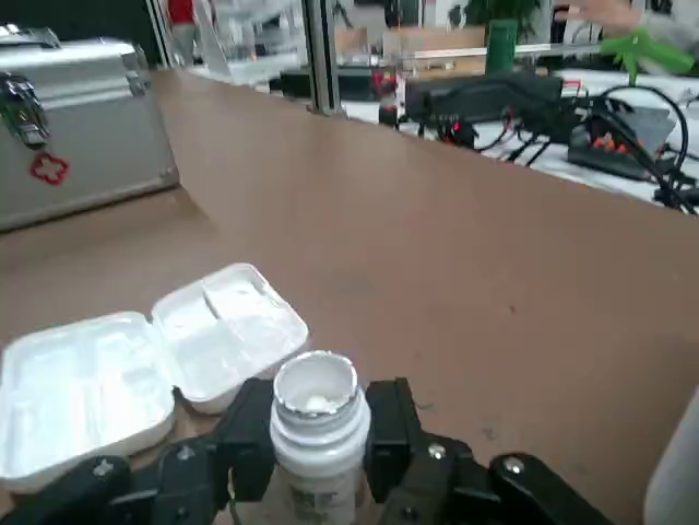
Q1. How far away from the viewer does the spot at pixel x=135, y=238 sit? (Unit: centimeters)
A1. It's about 40.9 centimeters away.

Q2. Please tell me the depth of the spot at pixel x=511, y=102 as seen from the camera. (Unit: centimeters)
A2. About 66.5 centimeters from the camera.

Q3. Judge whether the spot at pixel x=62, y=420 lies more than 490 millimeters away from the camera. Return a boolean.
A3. false

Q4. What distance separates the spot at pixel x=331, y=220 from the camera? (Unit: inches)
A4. Approximately 16.3 inches.

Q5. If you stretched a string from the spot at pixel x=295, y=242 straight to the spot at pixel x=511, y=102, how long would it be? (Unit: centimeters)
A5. Just about 47.9 centimeters.

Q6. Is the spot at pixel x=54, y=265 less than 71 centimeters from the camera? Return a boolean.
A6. true

